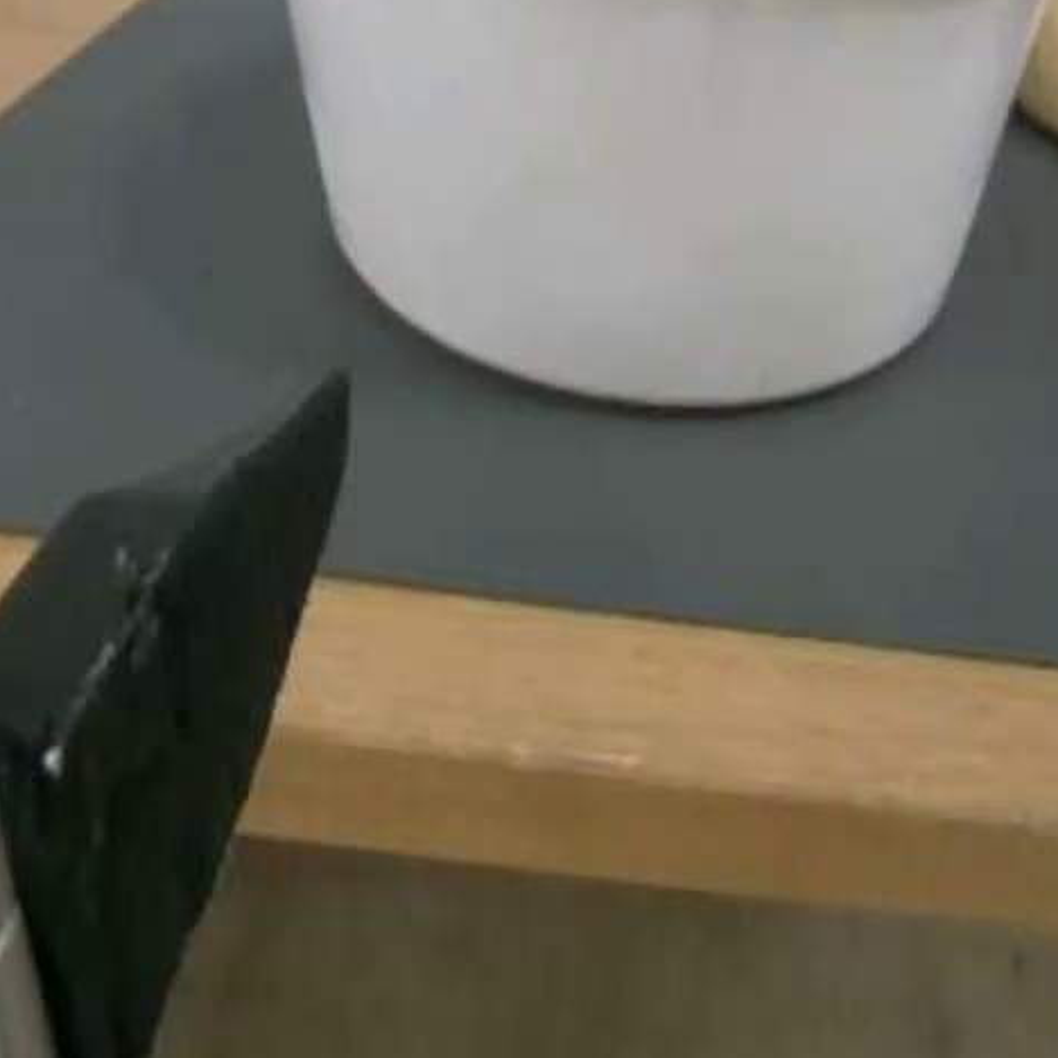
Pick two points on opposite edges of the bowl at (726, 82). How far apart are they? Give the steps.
Physical size ≈ 17.6 cm
Opposite edges: (287, 6), (1002, 130)
Size in pixels = √((1002 − 287)² + (130 − 6)²) = 726 px
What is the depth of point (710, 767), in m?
0.205
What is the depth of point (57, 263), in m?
0.291
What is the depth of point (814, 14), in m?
0.220
